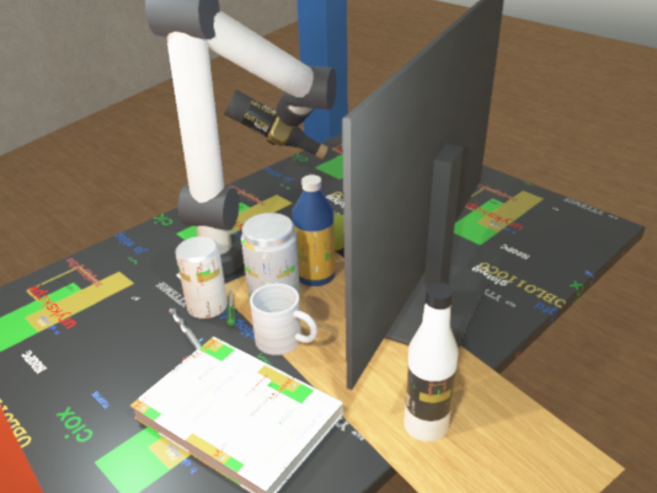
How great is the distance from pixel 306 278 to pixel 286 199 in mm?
299

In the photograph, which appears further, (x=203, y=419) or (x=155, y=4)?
(x=155, y=4)

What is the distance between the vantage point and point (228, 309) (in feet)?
3.42

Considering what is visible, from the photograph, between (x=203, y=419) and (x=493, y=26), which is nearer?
(x=203, y=419)

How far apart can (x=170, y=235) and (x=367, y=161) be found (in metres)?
0.69

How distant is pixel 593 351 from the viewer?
216.2 centimetres

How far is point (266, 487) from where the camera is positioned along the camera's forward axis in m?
0.75

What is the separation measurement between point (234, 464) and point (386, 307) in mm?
277

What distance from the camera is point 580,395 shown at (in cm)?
200.2

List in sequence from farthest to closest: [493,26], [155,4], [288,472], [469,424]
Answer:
[493,26] → [155,4] → [469,424] → [288,472]

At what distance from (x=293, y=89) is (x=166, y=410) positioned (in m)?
0.57

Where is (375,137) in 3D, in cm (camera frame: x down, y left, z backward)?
(-11.3, -4.9, -66.0)

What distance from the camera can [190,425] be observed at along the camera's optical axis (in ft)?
2.73

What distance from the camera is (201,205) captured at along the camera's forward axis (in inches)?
42.09

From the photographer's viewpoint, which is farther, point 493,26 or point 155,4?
point 493,26

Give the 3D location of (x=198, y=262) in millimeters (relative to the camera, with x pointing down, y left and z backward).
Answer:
(24, 197, -975)

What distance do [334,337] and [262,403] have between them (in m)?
0.18

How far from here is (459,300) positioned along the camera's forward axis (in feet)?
3.44

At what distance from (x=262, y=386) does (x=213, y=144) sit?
0.40m

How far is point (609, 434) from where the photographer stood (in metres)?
1.87

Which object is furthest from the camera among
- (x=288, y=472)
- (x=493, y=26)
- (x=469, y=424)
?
(x=493, y=26)

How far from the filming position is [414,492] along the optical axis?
68.39 inches

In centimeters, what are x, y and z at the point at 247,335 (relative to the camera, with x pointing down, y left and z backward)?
(14.0, 12.7, -100.9)
